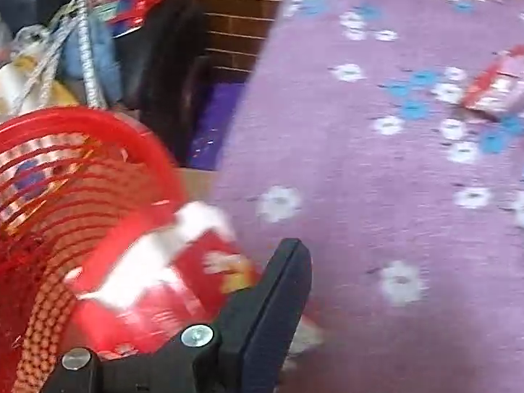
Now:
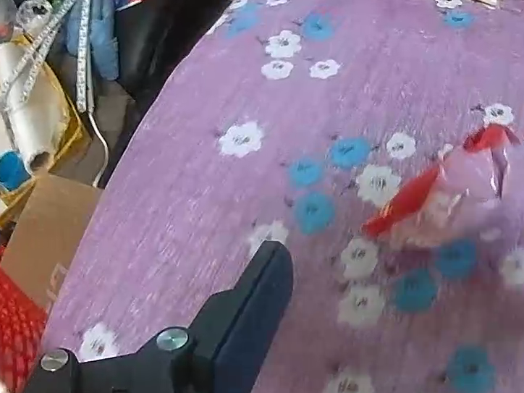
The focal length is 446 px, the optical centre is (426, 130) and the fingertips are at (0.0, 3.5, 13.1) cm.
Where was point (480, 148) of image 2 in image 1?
[517, 55]
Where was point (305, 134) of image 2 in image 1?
[389, 70]
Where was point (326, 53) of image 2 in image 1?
[383, 26]
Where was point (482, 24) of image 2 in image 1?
[480, 9]
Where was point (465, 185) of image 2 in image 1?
[514, 73]
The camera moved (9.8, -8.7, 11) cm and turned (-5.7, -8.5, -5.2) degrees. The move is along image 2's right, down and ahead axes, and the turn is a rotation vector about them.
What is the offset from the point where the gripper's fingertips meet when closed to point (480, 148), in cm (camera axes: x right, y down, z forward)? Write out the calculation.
Match in image 1: (517, 55)
Lens distortion: small
With the camera's turn undone = (517, 55) rotated by (5.7, 8.5, 5.2) degrees = (601, 16)
Parallax in y = 16 - 148 = -132 px
Pixels from centre = 16 - 130 = -114 px
Depth = (focal length * move down - pixels from centre * move ahead) / parallax = (446 * (-8.7) - (-114) * 11) / (-132) = (-3880.2 - (-1254)) / (-132) = -2626.2 / (-132) = 19.9 cm
Right of the camera = (x - centre x) * depth / focal length = (480 - 426) * 19.9 / 446 = 2.4 cm
Down from the camera = (y - centre y) * depth / focal length = (148 - 130) * 19.9 / 446 = 0.8 cm
From the fingertips = (right, down, depth) - fingertips = (2.4, 0.8, 19.9) - (0.0, 3.5, 13.1) = (2.4, -2.7, 6.8) cm
Between the fingers? no
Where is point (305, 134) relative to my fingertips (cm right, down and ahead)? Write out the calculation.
Match in image 1: (389, 70)
Lens distortion: small
With the camera's turn undone = (389, 70) rotated by (5.7, 8.5, 5.2) degrees = (463, 24)
Parallax in x = 463 - 305 = 158 px
Pixels from centre = 463 - 426 = 37 px
Depth = (focal length * move right - pixels from centre * move ahead) / parallax = (446 * 9.8 - 37 * 11) / 158 = (4370.8 - 407) / 158 = 3963.8 / 158 = 25.1 cm
Right of the camera = (x - centre x) * depth / focal length = (305 - 426) * 25.1 / 446 = -6.8 cm
Down from the camera = (y - centre y) * depth / focal length = (134 - 130) * 25.1 / 446 = 0.2 cm
From the fingertips = (right, down, depth) - fingertips = (-6.8, 0.2, 25.1) - (0.0, 3.5, 13.1) = (-6.8, -3.3, 12.0) cm
Between the fingers? no
